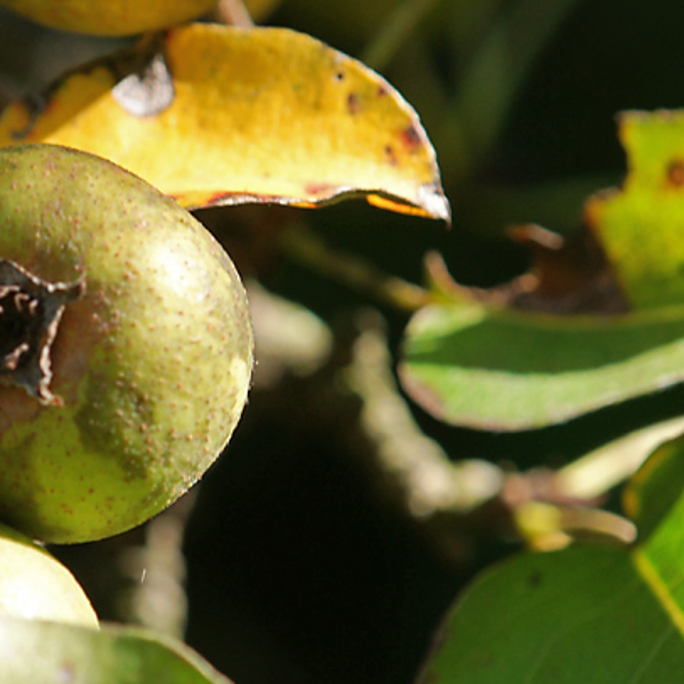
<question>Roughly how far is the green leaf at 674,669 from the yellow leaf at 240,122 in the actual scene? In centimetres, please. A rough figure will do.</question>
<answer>They're about 5 cm apart.</answer>
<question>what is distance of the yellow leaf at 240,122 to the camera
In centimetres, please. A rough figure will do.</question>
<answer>19 cm or so.</answer>
